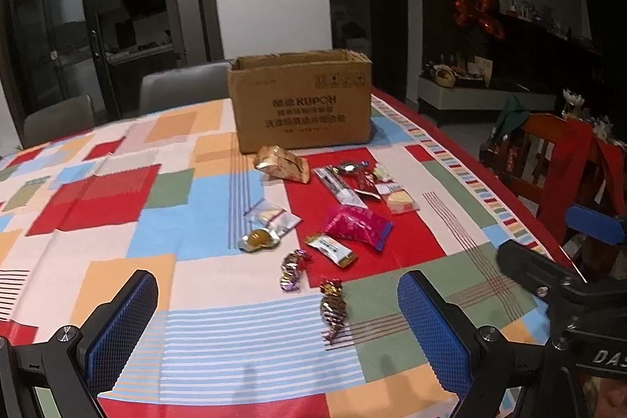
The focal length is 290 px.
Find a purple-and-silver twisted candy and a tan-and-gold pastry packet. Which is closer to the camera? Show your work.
Purple-and-silver twisted candy: at (292, 270), depth ≈ 27.5 cm
Tan-and-gold pastry packet: at (284, 163), depth ≈ 42.1 cm
Depths: 27.5 < 42.1
Answer: purple-and-silver twisted candy
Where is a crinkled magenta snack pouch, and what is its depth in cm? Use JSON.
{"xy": [358, 226], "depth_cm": 30.3}
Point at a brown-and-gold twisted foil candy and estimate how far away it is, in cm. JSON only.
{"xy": [333, 310], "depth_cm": 23.2}
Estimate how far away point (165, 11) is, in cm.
305.6
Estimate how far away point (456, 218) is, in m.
0.327
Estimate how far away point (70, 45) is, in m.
1.314
